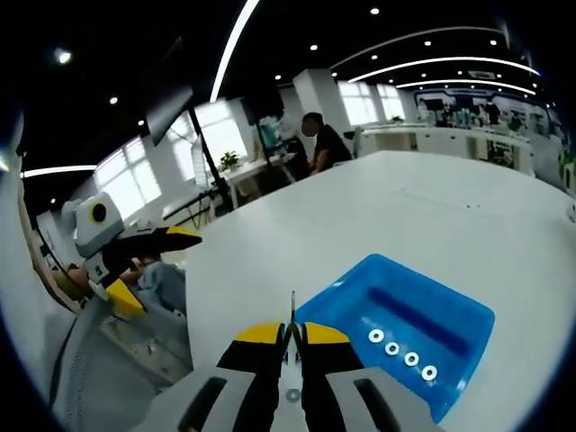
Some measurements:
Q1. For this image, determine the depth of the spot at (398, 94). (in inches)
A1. Approx. 185 inches.

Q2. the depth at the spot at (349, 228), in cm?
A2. Approx. 38 centimeters.

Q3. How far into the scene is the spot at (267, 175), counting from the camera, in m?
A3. Approx. 2.58 meters.

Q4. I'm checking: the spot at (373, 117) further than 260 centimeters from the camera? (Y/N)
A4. Y.

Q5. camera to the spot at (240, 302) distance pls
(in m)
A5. Approx. 0.28 meters.

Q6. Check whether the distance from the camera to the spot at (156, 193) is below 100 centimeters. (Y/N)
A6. N.

